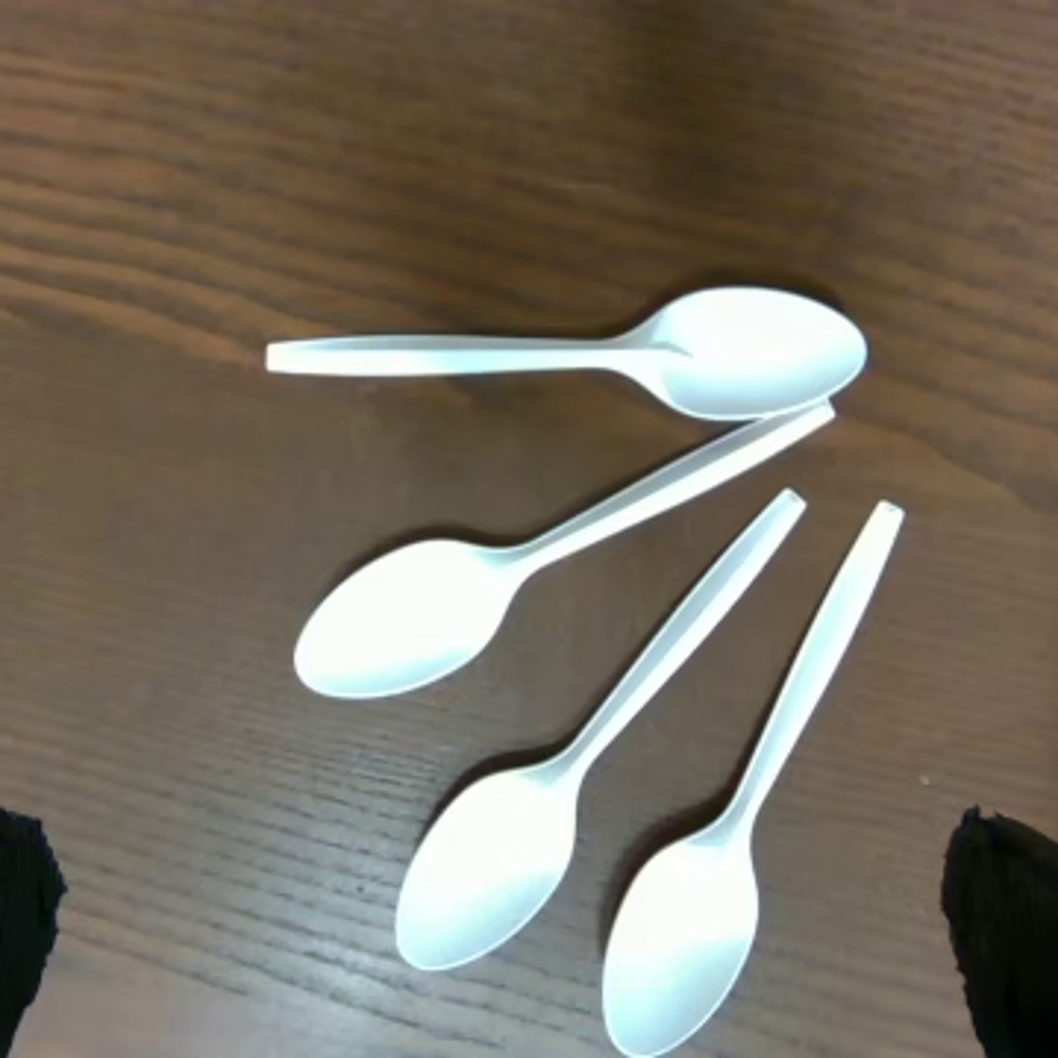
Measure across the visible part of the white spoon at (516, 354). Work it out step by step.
True size: about 17.0 cm
Edges: (268, 354), (865, 354)
Size in pixels = 865 - 268 = 597 px
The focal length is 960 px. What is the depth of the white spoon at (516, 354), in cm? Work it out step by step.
Depth = focal length * true size / size in pixels = 960 * 17.0 / 597 = 27.3 cm
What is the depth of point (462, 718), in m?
0.28
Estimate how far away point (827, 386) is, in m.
0.27
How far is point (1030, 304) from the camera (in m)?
0.28
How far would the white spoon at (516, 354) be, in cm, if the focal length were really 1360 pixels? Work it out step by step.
Depth = focal length * true size / size in pixels = 1360 * 17.0 / 597 = 38.7 cm
